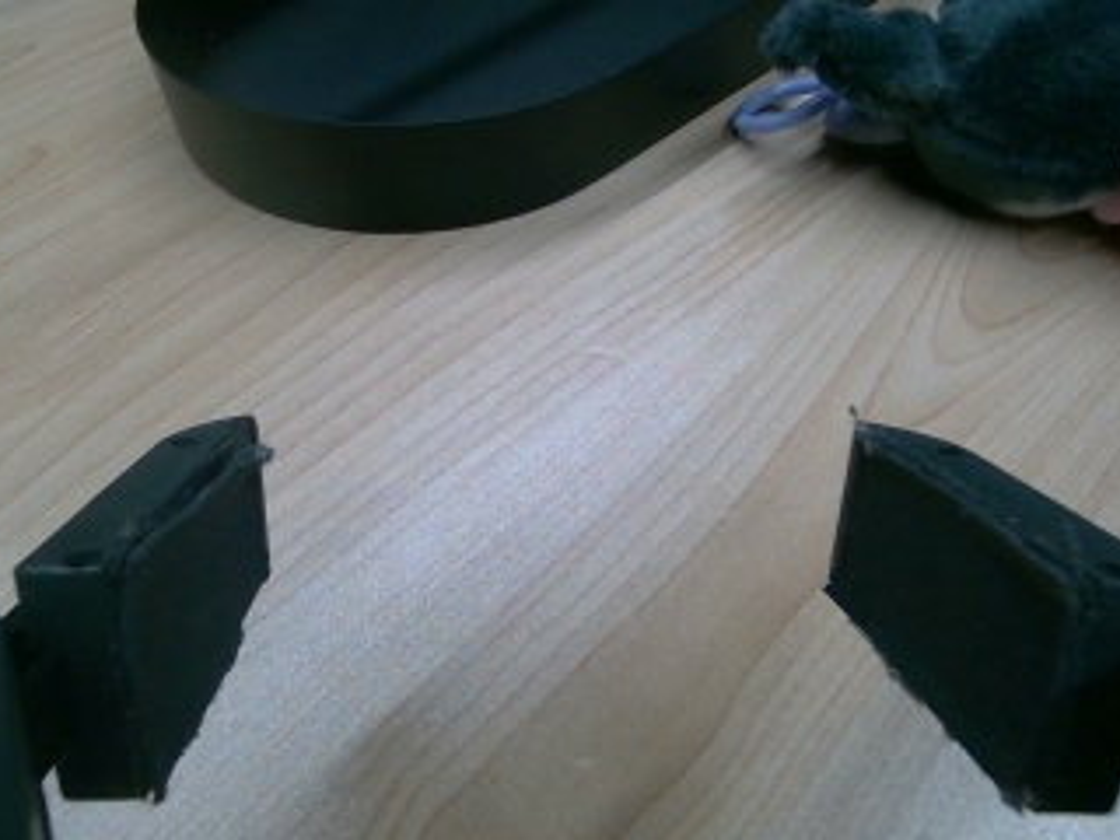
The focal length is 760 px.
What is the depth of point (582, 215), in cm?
19.6
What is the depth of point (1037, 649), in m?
0.065
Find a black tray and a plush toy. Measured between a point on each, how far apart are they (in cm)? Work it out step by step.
Black tray: at (488, 120), depth: about 17.5 cm
Plush toy: at (1044, 96), depth: about 16.0 cm
Gap in the image plane: about 11.8 cm
Depth gap = 17.5 - 16.0 = 1.5 cm
Straight-line distance = sqrt(gap in the image plane^2 + depth gap^2) = sqrt(11.8^2 + 1.5^2) = 11.9 cm
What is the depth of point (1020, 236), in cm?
18.4
